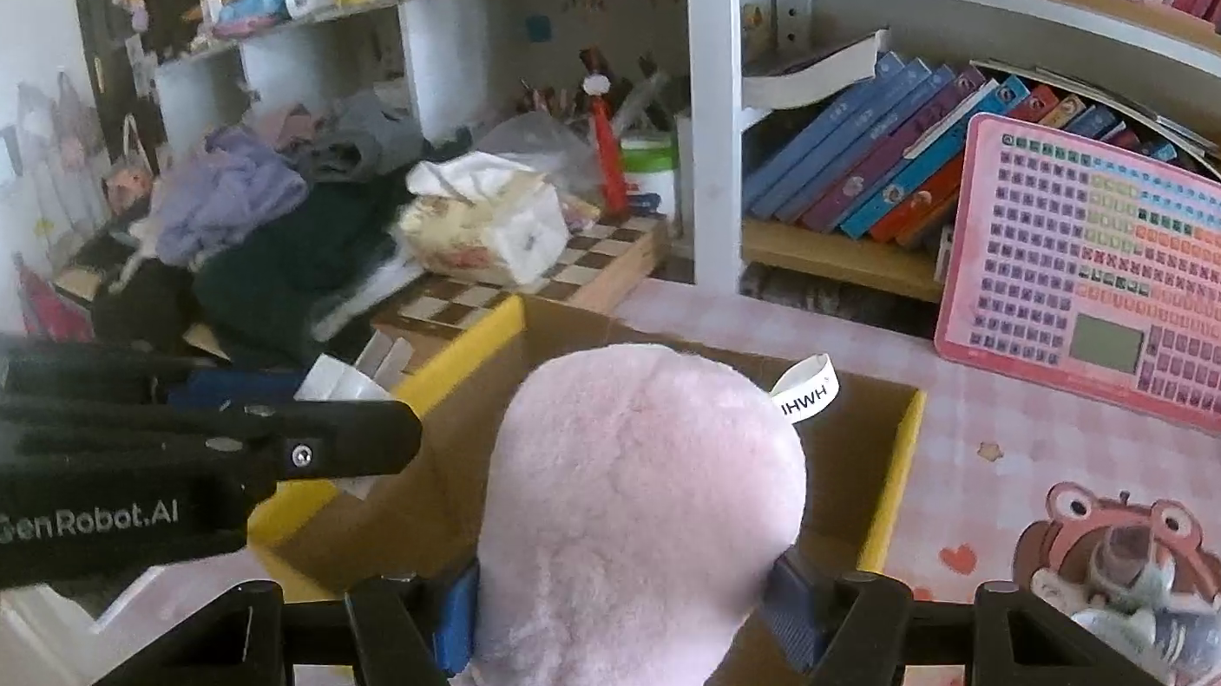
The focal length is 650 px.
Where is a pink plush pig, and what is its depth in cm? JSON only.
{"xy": [645, 479], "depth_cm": 11.0}
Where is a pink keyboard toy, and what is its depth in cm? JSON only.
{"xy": [1107, 275], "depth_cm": 42.8}
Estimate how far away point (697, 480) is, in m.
0.11
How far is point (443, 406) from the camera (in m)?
0.34
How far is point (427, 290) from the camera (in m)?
0.55
